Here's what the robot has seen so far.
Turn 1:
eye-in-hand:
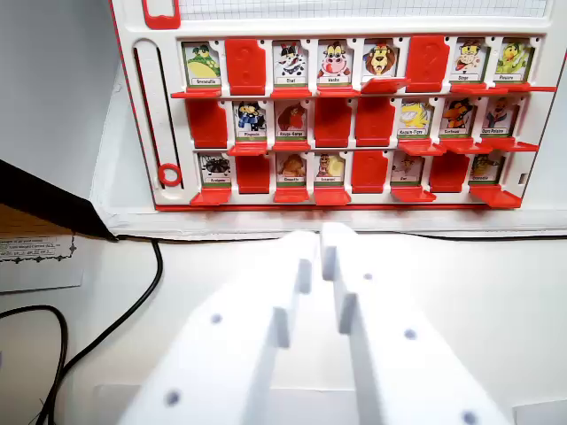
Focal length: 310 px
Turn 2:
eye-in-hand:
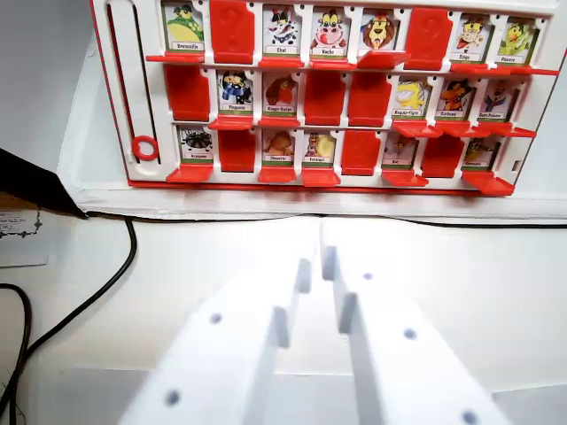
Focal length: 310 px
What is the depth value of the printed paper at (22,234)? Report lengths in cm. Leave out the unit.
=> 24.9
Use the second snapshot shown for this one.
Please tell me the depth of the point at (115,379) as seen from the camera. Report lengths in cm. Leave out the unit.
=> 22.0
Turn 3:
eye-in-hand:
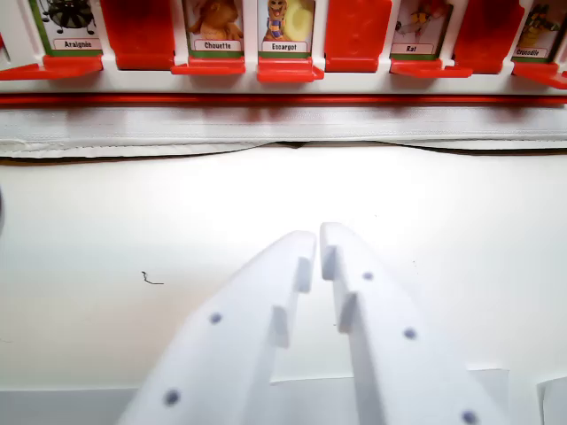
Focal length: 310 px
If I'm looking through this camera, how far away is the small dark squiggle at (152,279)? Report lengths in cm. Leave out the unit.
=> 15.6
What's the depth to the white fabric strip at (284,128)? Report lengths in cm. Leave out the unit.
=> 16.2
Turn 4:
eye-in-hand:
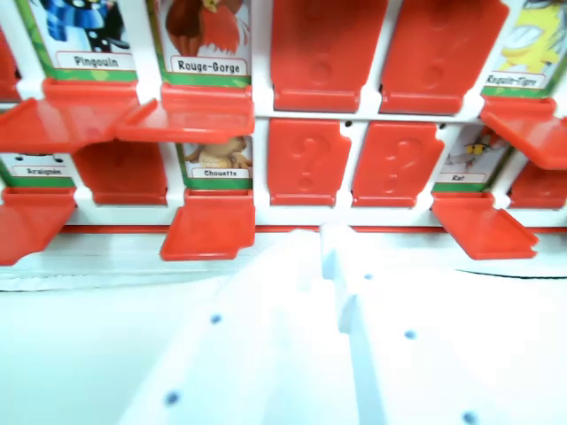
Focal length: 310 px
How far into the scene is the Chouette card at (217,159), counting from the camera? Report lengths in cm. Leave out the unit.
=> 11.4
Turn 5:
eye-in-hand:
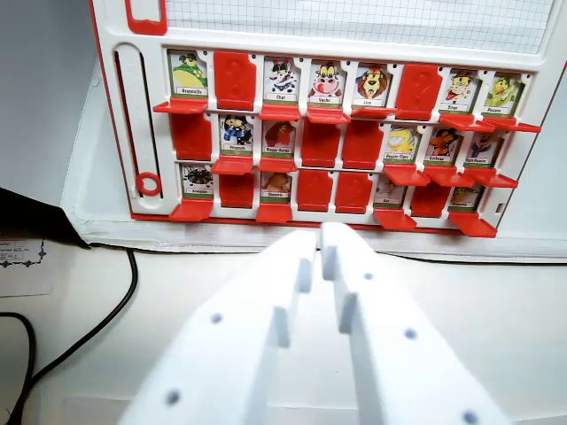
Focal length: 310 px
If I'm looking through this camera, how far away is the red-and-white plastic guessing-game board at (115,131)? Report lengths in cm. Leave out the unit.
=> 22.6
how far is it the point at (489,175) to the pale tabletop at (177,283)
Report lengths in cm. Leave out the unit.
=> 26.5
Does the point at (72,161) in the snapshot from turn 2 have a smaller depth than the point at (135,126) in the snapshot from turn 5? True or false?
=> False.
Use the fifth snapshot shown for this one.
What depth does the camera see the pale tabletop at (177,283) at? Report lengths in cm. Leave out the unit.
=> 26.2
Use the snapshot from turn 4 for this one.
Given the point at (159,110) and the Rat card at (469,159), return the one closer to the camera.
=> point at (159,110)
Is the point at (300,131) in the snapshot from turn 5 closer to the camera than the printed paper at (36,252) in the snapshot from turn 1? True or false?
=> True.
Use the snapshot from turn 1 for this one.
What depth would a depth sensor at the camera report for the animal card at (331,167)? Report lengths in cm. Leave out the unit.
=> 26.0
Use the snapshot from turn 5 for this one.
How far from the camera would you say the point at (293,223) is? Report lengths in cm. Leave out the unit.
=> 26.6
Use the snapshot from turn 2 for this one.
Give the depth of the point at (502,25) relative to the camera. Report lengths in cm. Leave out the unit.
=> 20.1
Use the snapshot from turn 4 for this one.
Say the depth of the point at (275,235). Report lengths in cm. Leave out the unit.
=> 13.4
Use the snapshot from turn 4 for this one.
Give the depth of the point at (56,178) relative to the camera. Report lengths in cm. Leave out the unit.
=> 11.3
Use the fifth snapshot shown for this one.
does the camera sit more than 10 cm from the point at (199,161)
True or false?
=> True.
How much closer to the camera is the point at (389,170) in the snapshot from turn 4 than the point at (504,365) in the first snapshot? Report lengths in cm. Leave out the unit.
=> 12.9
